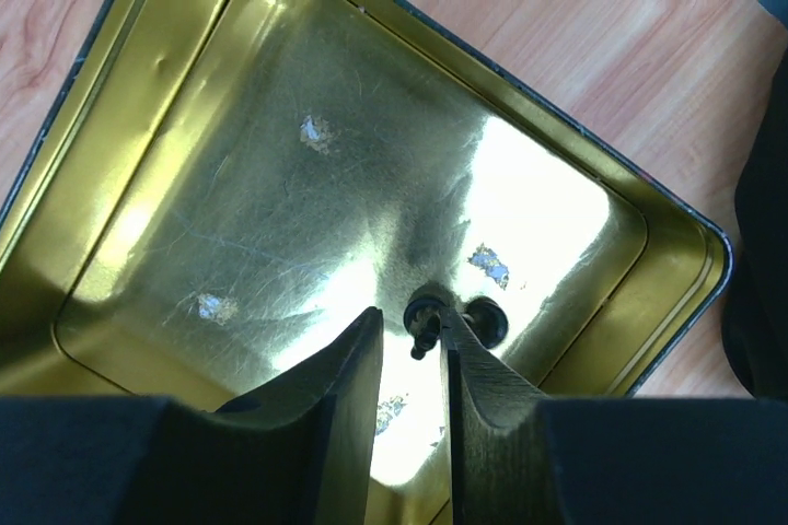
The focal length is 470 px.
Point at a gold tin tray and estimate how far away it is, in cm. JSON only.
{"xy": [293, 163], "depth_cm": 16.8}
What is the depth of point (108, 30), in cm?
11.4
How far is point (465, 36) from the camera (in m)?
0.162
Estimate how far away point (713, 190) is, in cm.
17.1
